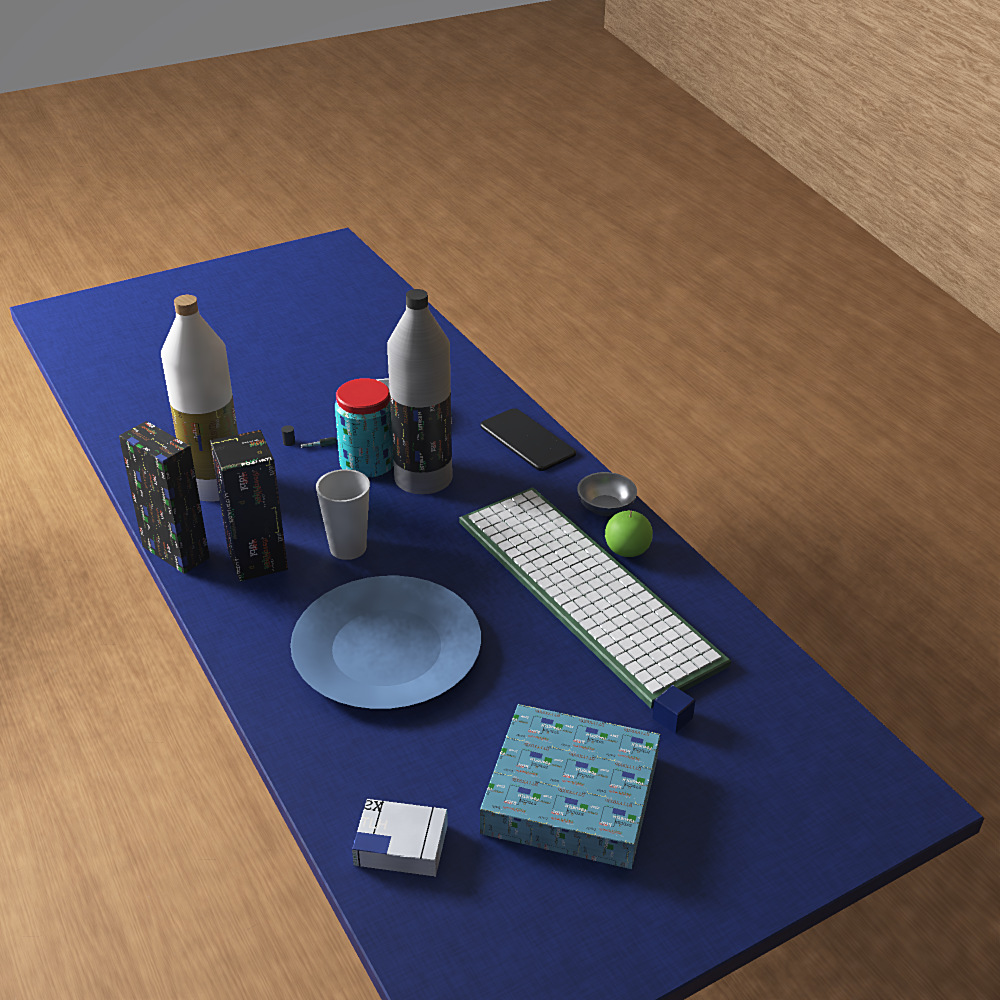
The box at pixel (400, 837) vs point (651, 676), which is nearer the lens? Answer in a sentence.
Answer:
In this photo, of the box at pixel (400, 837) and point (651, 676), the one closer to the camera is the box at pixel (400, 837).
Compute the depth of the keyboard at pixel (595, 596) in camera coordinates. [metres] Answer in a sentence.
Answer:
The depth of the keyboard at pixel (595, 596) is 1.69 meters.
Please tell me the depth of point (435, 625) as seen from the camera. [metres] Answer in a sentence.
Answer:
In camera coordinates, point (435, 625) has a depth of 1.66 meters.
How far would I have to move to get from the box at pixel (400, 837) to the keyboard at pixel (595, 596) in a straight line (metres)? Answer in a sentence.
Answer:
The box at pixel (400, 837) and the keyboard at pixel (595, 596) sit about 0.46 meters from each other.
